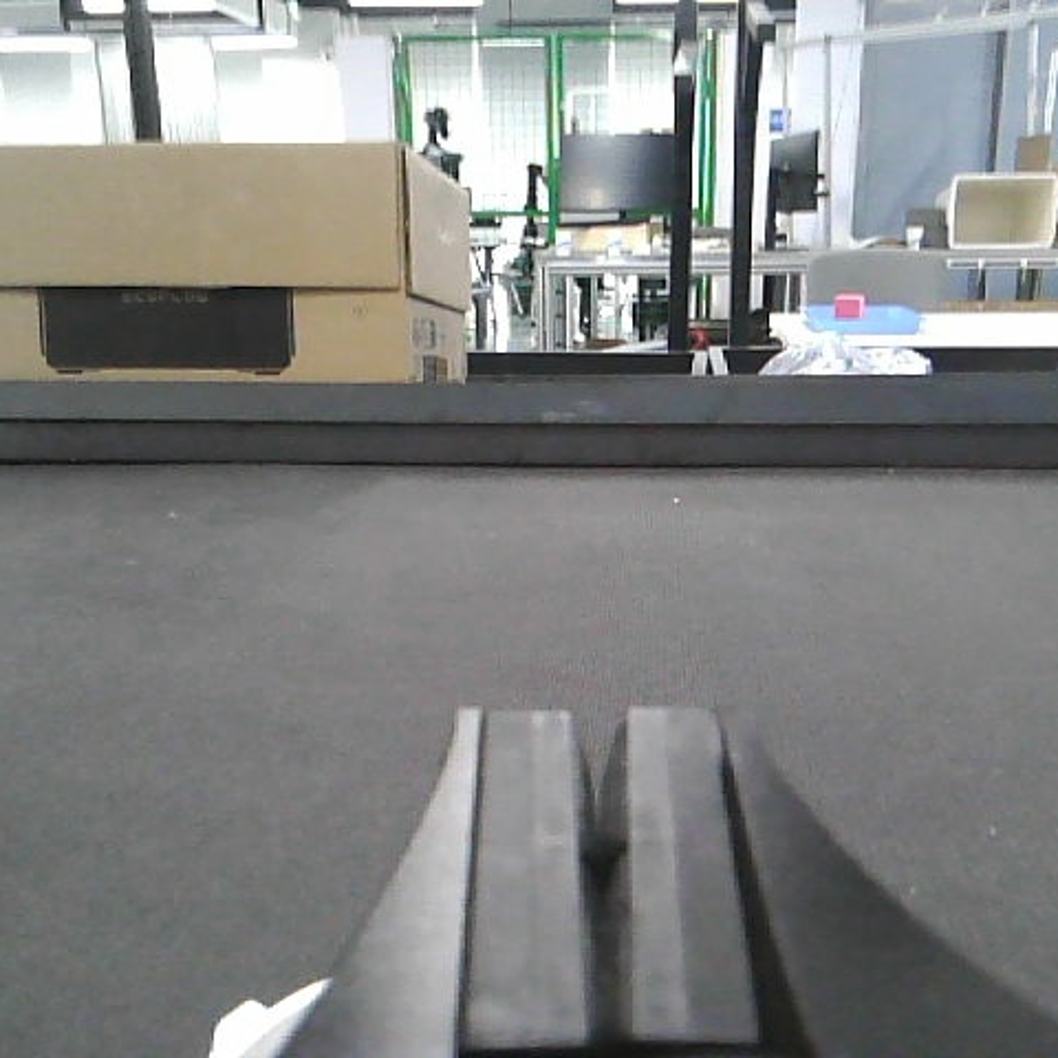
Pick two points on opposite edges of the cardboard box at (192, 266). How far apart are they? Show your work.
Real size ≈ 20.8 cm
Opposite edges: (192, 146), (192, 378)
Size in the image = 378 - 146 = 232 px
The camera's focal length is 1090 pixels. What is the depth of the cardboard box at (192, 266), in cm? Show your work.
Distance from the camera = focal length * real size / size in the image = 1090 * 20.8 / 232 = 97.7 cm
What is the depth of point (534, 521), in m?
0.831
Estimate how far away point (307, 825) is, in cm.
43.9
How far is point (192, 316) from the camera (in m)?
1.011
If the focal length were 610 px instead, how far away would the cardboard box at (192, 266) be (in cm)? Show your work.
Distance from the camera = focal length * real size / size in the image = 610 * 20.8 / 232 = 54.7 cm
